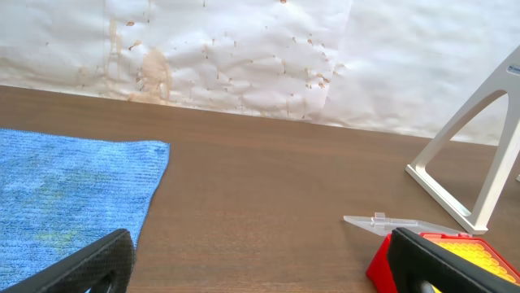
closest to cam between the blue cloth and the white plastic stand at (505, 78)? the blue cloth
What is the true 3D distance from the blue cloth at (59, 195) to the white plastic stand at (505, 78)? about 0.608 meters
